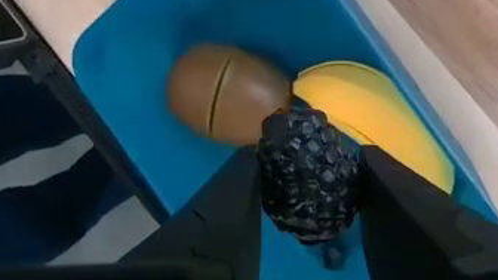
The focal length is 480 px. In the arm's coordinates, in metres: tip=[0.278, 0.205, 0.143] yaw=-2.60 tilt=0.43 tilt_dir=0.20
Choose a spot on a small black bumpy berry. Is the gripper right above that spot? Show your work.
Small black bumpy berry: pixel (307, 156)
Where the gripper would land: (315, 165)
Offset right in the picture ~ 0.002 m
Offset up in the picture ~ 0.008 m
Picture right, in the arm's axes = (cos(yaw), sin(yaw)) = (cos(-2.60), sin(-2.60)) = (-0.857, -0.516)
Picture up, in the arm's axes = (-sin(yaw), cos(yaw)) = (0.516, -0.857)
Move = offset right * picture right + offset up * picture up = 0.002 * (-0.857, -0.516) + 0.008 * (0.516, -0.857) = (0.002, -0.008) m
Goal = tip + move = (0.278, 0.205) + (0.002, -0.008) = (0.280, 0.197) m
Length of the move = sqrt(0.002**2 + (-0.008)**2) = 0.008 m
Lined up (within 0.02 m)? 0.008 < 0.02, so yes
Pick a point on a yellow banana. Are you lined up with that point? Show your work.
Yellow banana: pixel (343, 86)
Where the gripper would land: (315, 165)
Offset right in the picture ~ -0.024 m (as if seen from straight overhead; perspective puts the point's pixel right of the landing spot)
Offset up in the picture ~ -0.009 m (as if seen from straight overhead; perspective puts the point's pixel above the landing spot)
Picture right, in the arm's axes = (cos(yaw), sin(yaw)) = (cos(-2.60), sin(-2.60)) = (-0.857, -0.516)
Picture up, in the arm's axes = (-sin(yaw), cos(yaw)) = (0.516, -0.857)
Move = offset right * picture right + offset up * picture up = -0.024 * (-0.857, -0.516) + (-0.009) * (0.516, -0.857) = (0.016, 0.020) m
Goal = tip + move = (0.278, 0.205) + (0.016, 0.020) = (0.294, 0.225) m
Length of the move = sqrt(0.016**2 + 0.020**2) = 0.026 m
Lined up (within 0.02 m)? 0.026 >= 0.02, so no
